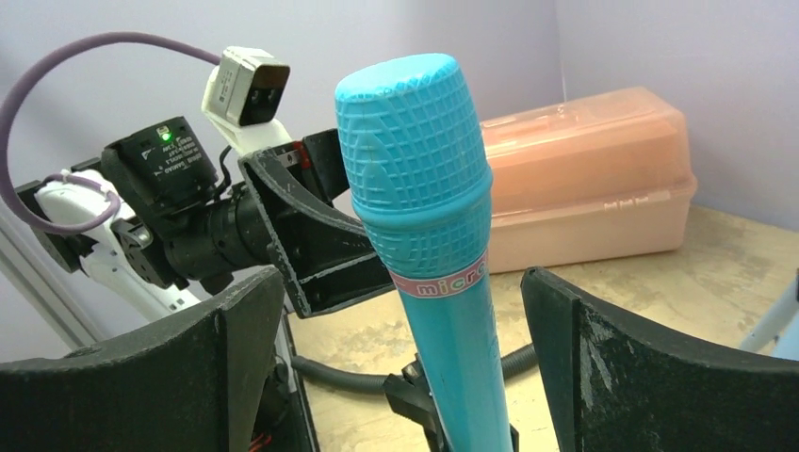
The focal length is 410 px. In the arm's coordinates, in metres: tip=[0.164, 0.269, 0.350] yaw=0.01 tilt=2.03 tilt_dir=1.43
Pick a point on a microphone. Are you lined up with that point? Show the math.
Microphone: at (434, 273)
Going straight down, the gripper lands at: (442, 387)
Offset right in the image ≈ 0.014 m
Offset up in the image ≈ -0.021 m (measured parallel to the ground, though from here the point appears above the landing spot)
Image right, in the arm's axes = (cos(yaw), sin(yaw)) = (cos(0.01), sin(0.01)) = (1.000, 0.010)
Image up, in the arm's axes = (-sin(yaw), cos(yaw)) = (-0.010, 1.000)
Move = offset right × image right + offset up × image up = 0.014 × (1.000, 0.010) + (-0.021) × (-0.010, 1.000) = (0.014, -0.021) m
New position = tip + move = (0.164, 0.269) + (0.014, -0.021) = (0.178, 0.248) m
Distance to move = √(0.014² + (-0.021)²) = 0.025 m
Lined up (within 0.02 m)? 0.025 ≥ 0.02, so no
